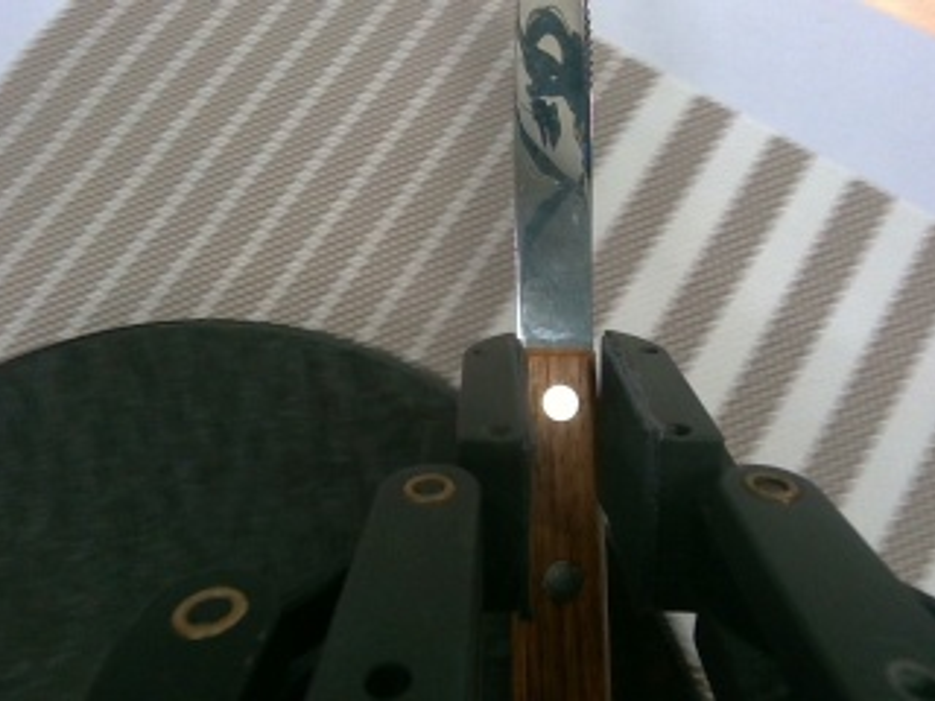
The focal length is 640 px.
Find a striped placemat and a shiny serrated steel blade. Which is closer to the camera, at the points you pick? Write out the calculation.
Striped placemat: pixel (229, 159), depth: about 16.7 cm
Shiny serrated steel blade: pixel (550, 226), depth: about 10.2 cm
Comparison: 10.2 < 16.7
Closer: shiny serrated steel blade
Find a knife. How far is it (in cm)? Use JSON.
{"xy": [559, 635], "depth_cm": 8.3}
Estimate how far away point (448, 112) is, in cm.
16.8
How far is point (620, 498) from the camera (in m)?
0.083
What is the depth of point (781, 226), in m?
0.159
